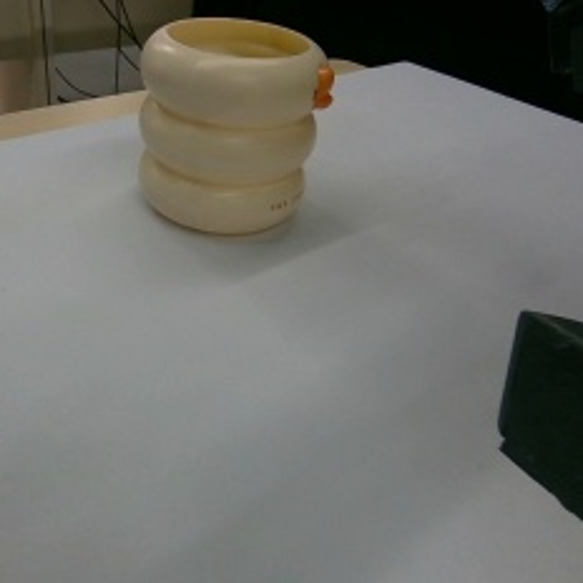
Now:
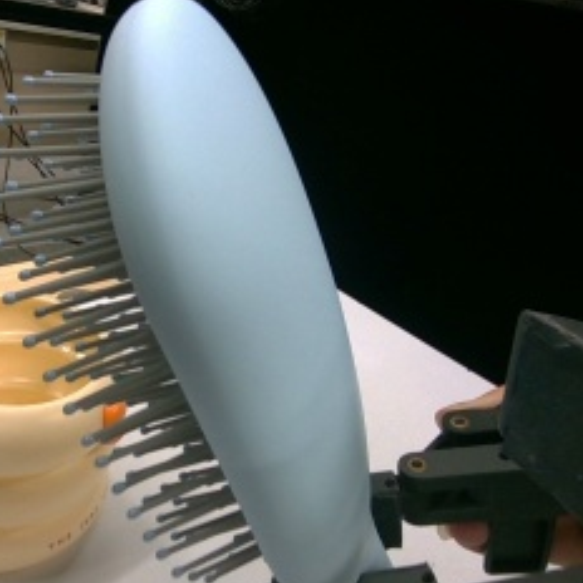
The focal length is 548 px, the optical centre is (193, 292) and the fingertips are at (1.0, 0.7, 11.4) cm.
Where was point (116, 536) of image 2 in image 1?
[330, 212]
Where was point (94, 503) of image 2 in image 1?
[304, 181]
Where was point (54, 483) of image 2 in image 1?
[275, 142]
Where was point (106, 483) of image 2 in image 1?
[311, 166]
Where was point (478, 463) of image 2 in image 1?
out of view
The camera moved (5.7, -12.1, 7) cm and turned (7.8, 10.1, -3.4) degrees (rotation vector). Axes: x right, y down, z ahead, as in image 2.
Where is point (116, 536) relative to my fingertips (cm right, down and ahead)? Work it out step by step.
Same point in image 1: (330, 212)
Lens distortion: small
With the camera's turn undone = (330, 212) rotated by (-7.8, -10.1, 3.4) degrees = (232, 294)
Parallax in y = 294 - 536 = -242 px
Pixels from centre = 294 - 292 = 2 px
Depth = (focal length * move down - pixels from centre * move ahead) / parallax = (548 * (-12.1) - 2 * 7) / (-242) = (-6630.8 - 14) / (-242) = -6644.8 / (-242) = 27.5 cm
Right of the camera = (x - centre x) * depth / focal length = (116 - 193) * 27.5 / 548 = -3.9 cm
Down from the camera = (y - centre y) * depth / focal length = (536 - 292) * 27.5 / 548 = 12.2 cm
Offset = (right, down, depth) - fingertips = (-3.9, 12.2, 27.5) - (1.0, 0.7, 11.4) = (-4.9, 11.5, 16.1) cm
Is that point where the fingertips would close? no
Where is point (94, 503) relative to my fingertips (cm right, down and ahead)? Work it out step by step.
Same point in image 1: (304, 181)
Lens distortion: small
With the camera's turn undone = (304, 181) rotated by (-7.8, -10.1, 3.4) degrees = (209, 262)
Parallax in y = 262 - 503 = -241 px
Pixels from centre = 262 - 292 = -30 px
Depth = (focal length * move down - pixels from centre * move ahead) / parallax = (548 * (-12.1) - (-30) * 7) / (-241) = (-6630.8 - (-210)) / (-241) = -6420.8 / (-241) = 26.6 cm
Right of the camera = (x - centre x) * depth / focal length = (94 - 193) * 26.6 / 548 = -4.8 cm
Down from the camera = (y - centre y) * depth / focal length = (503 - 292) * 26.6 / 548 = 10.2 cm
Offset = (right, down, depth) - fingertips = (-4.8, 10.2, 26.6) - (1.0, 0.7, 11.4) = (-5.8, 9.5, 15.2) cm
Is that point where the fingertips would close? no
